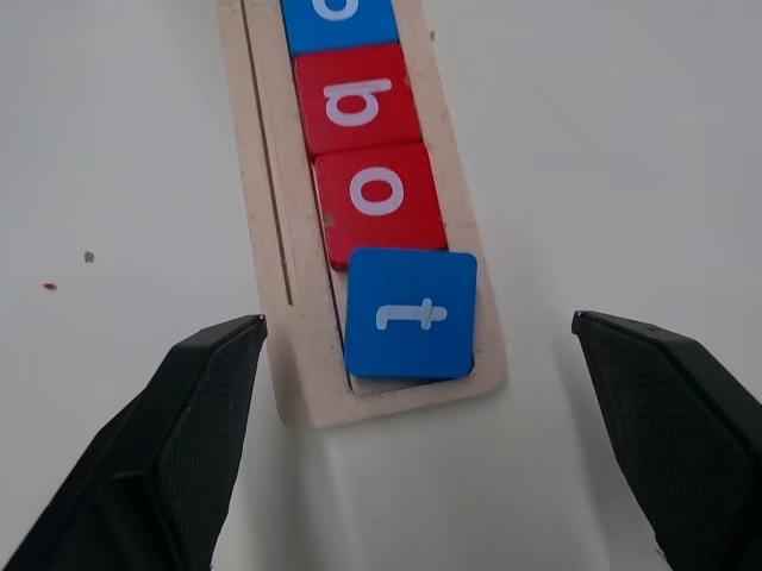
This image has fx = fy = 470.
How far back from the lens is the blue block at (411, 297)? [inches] 4.4
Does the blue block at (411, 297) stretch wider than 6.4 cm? no
